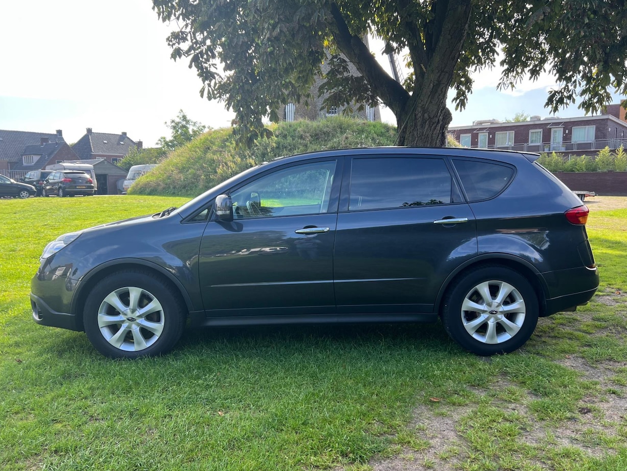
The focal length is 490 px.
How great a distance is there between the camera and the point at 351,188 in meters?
4.35

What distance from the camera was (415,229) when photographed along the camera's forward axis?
421 centimetres

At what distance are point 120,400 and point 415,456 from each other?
204cm

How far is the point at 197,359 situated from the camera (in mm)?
4145

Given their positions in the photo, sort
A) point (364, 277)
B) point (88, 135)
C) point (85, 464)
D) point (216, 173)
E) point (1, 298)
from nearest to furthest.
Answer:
point (85, 464) < point (364, 277) < point (1, 298) < point (216, 173) < point (88, 135)

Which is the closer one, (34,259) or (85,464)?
(85,464)

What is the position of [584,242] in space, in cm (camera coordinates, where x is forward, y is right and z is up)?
(430, 238, -6)

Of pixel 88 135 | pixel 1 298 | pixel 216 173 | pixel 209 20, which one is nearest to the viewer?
pixel 1 298

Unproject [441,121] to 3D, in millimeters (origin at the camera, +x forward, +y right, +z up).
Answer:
(8465, 2200, 1962)

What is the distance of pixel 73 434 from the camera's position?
3063mm

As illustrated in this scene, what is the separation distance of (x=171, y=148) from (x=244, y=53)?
5652 cm

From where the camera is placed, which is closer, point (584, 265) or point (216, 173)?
point (584, 265)

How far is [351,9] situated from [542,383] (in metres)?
7.89

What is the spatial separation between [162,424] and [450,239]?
2.64m

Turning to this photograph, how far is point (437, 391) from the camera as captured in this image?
3.55 metres

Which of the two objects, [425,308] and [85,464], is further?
[425,308]

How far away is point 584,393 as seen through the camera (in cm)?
351

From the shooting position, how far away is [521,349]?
4419 mm

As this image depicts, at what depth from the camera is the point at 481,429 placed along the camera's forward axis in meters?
3.03

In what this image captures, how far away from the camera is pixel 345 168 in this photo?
442 centimetres

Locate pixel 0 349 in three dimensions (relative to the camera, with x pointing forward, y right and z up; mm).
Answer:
(4549, -2856, -1043)

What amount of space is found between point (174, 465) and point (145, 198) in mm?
20665

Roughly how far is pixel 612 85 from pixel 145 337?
842 cm
